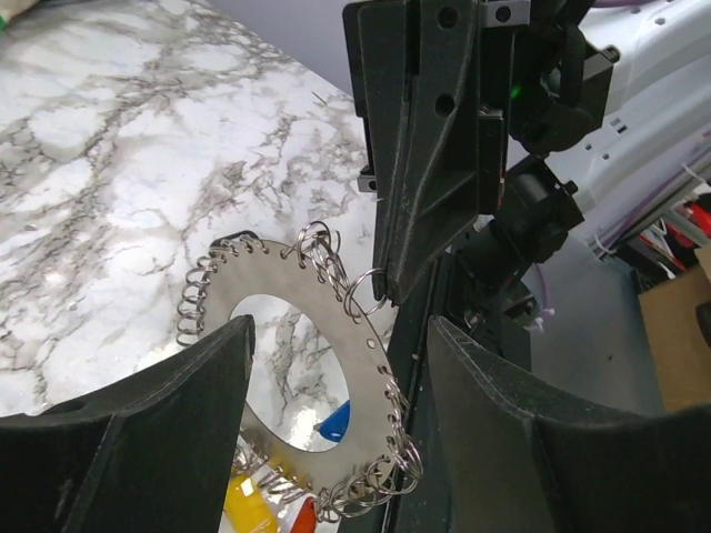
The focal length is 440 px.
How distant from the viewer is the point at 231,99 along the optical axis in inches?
20.24

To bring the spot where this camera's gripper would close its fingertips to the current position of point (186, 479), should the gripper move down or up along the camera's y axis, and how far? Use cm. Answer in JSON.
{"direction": "down", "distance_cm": 2.5}

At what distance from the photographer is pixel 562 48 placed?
0.26 metres

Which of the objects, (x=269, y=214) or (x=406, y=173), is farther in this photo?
(x=269, y=214)

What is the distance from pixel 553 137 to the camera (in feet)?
0.98

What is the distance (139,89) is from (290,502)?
1.365 ft

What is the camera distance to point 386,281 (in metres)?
0.17

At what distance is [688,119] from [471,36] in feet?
1.01

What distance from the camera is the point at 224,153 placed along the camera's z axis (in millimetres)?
444

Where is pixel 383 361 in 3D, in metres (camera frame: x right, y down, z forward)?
(0.010, 0.036, 0.174)

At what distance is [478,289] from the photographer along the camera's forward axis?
0.49m

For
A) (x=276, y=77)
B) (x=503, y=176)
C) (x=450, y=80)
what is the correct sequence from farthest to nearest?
(x=276, y=77)
(x=503, y=176)
(x=450, y=80)

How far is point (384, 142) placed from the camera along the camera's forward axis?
182 millimetres

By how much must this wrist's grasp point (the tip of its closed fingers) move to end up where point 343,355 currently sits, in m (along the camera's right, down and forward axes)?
(0.000, 0.017, 0.037)

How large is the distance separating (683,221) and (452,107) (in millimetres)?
1317

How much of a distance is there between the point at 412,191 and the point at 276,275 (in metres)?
0.07

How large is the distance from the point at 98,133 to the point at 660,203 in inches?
30.38

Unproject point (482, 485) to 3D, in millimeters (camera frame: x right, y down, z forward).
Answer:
(25, 43, 86)

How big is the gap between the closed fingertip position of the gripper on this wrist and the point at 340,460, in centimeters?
8.5

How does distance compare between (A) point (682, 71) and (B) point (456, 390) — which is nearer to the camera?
(B) point (456, 390)

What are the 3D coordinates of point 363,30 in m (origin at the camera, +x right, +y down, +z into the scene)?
(0.002, -0.102, 0.182)

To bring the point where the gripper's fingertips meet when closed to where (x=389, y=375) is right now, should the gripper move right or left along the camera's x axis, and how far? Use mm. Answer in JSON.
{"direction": "right", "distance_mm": 19}

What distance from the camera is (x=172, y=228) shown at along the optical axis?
13.89 inches

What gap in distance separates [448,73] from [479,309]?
13.17 inches

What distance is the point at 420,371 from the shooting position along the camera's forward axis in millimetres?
392

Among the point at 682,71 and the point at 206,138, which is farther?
the point at 206,138

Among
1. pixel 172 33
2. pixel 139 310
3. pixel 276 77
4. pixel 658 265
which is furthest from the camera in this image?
pixel 658 265
